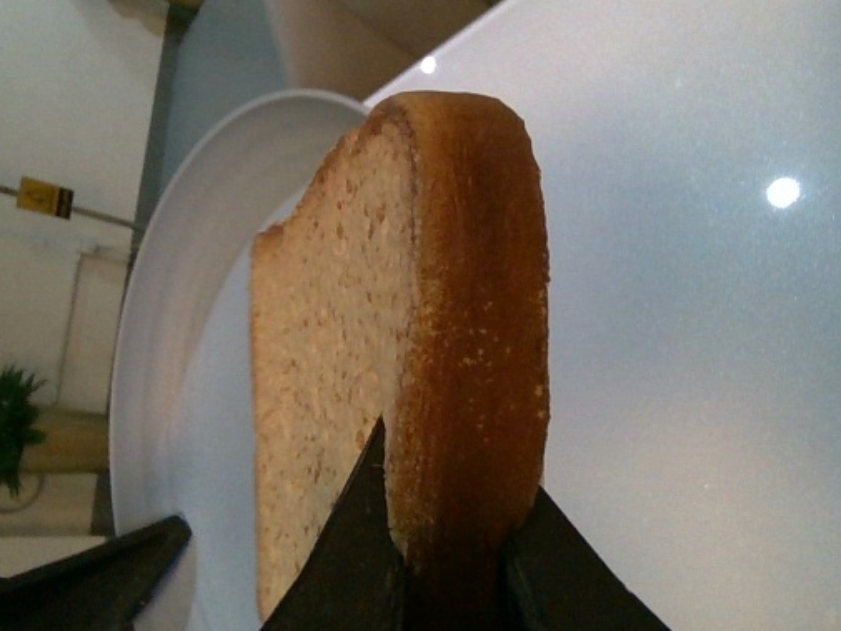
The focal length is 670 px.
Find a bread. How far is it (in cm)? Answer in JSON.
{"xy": [402, 282], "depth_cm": 7.5}
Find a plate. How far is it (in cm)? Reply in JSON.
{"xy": [180, 382], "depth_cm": 26.8}
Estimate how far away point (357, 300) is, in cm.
12.7
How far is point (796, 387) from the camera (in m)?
0.36
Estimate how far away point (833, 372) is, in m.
0.35
